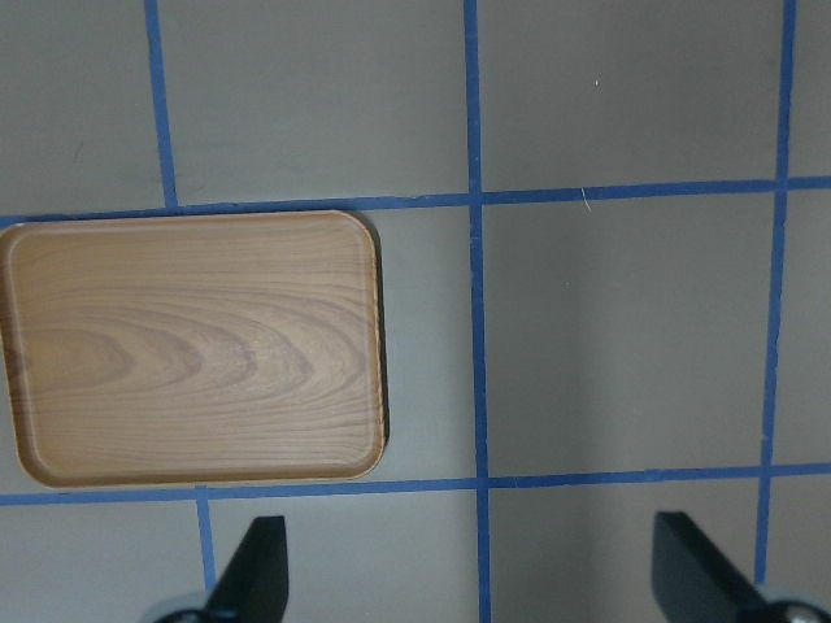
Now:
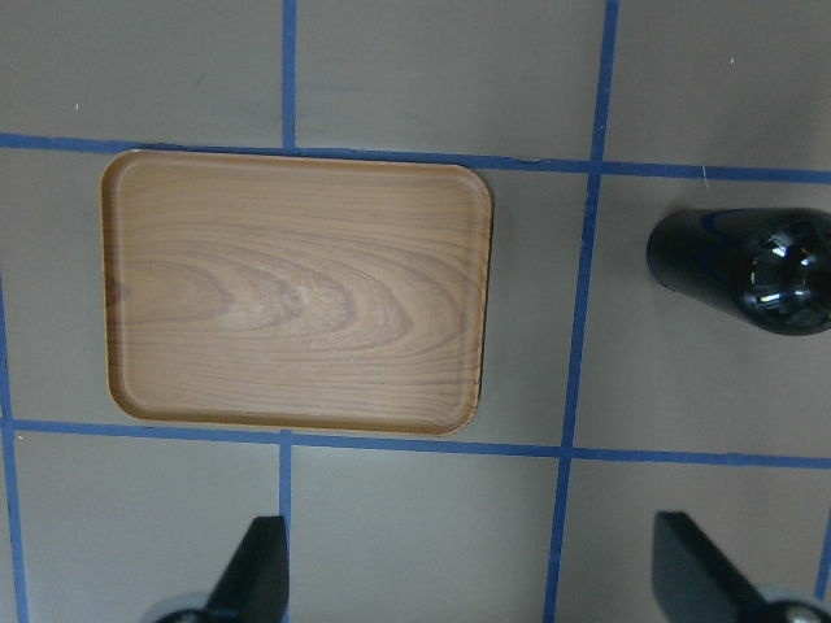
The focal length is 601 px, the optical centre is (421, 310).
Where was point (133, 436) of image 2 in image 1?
[50, 504]
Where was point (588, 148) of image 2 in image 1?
[466, 181]
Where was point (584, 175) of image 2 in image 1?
[466, 208]
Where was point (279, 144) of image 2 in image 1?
[162, 204]
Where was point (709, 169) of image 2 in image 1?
[588, 190]
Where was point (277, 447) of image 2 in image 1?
[194, 503]
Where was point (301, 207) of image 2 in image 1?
[190, 263]
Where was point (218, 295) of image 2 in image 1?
[118, 357]
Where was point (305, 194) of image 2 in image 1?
[192, 250]
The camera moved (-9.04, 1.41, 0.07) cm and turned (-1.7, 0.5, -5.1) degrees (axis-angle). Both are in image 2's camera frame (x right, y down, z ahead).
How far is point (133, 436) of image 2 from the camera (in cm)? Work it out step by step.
Match in image 1: (50, 504)
Lens distortion: small
Without the rotation = (50, 504) rotated by (1.7, -0.5, 5.1) degrees = (31, 452)
Disparity in x = 31 − 133 = -102 px
Pixels from centre = 31 − 421 = -390 px
Depth = (focal length × move right − pixels from centre × move ahead) ÷ disparity = (601 × (-9.04) − (-390) × 0.07) ÷ (-102) = (-5433.04 − (-27.3)) ÷ (-102) = -5405.74 ÷ (-102) = 53.0 cm
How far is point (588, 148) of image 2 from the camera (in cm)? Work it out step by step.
Match in image 1: (466, 181)
Lens distortion: small
Without the rotation = (466, 181) rotated by (1.7, -0.5, 5.1) degrees = (473, 167)
Disparity in x = 473 − 588 = -115 px
Pixels from centre = 473 − 421 = 52 px
Depth = (focal length × move right − pixels from centre × move ahead) ÷ disparity = (601 × (-9.04) − 52 × 0.07) ÷ (-115) = (-5433.04 − 3.64) ÷ (-115) = -5436.68 ÷ (-115) = 47.3 cm
